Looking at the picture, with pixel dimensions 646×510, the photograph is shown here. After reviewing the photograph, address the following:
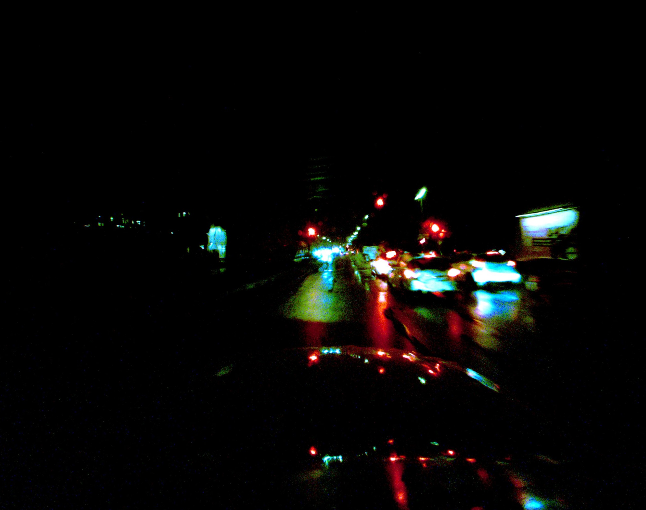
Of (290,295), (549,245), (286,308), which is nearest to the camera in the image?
(286,308)

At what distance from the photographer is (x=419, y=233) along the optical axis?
39221 mm

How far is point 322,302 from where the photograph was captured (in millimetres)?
7391

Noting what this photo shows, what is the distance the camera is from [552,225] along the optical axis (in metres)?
13.0

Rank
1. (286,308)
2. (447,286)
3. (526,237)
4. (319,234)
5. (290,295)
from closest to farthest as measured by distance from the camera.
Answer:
(286,308), (447,286), (290,295), (526,237), (319,234)

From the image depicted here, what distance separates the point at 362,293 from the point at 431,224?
34.6 metres

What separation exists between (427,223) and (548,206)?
25792 millimetres

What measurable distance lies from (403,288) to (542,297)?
3.54 m

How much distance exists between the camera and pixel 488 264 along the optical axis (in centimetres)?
950

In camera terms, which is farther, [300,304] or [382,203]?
[382,203]

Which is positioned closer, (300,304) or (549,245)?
(300,304)

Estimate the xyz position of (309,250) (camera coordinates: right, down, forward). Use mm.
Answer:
(-1341, -485, 23678)

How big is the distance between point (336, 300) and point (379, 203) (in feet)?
56.9

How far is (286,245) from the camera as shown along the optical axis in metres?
15.8

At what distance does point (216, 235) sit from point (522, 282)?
11.7 meters

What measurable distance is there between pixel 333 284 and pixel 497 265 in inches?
255

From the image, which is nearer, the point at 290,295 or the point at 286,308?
the point at 286,308

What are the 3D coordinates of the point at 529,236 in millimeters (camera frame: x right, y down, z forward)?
(12308, -1073, 14670)

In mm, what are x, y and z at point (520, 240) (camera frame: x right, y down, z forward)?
(12419, -907, 15448)

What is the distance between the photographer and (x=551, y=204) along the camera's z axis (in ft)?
43.3

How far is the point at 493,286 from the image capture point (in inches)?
374

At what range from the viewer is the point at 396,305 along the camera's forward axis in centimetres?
689

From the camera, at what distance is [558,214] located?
12684mm
